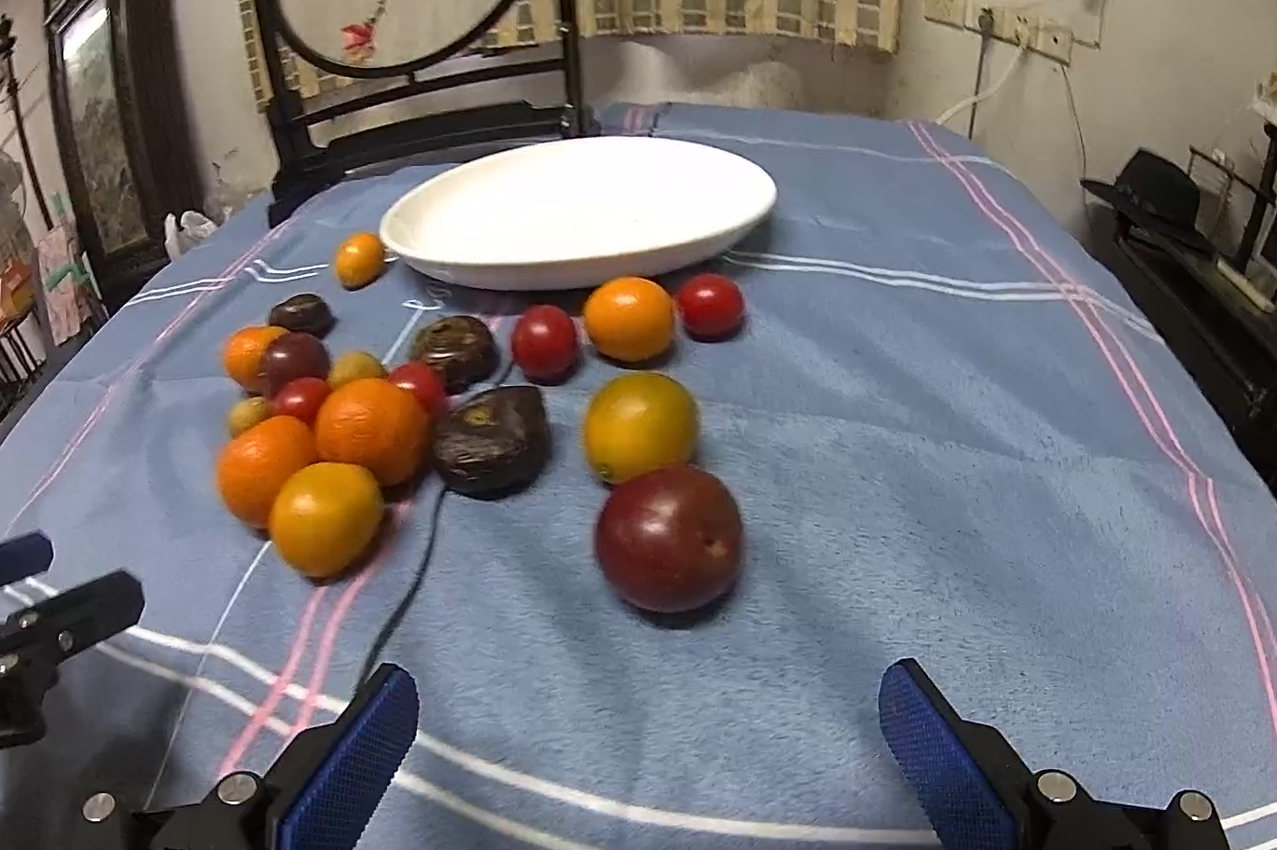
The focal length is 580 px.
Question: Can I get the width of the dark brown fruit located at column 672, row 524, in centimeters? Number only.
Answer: 3.9

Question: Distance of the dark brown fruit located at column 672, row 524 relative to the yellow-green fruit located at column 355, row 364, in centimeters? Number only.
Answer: 17.2

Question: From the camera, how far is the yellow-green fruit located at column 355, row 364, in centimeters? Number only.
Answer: 22.7

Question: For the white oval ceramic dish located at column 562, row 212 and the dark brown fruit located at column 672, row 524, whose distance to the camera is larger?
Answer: white oval ceramic dish

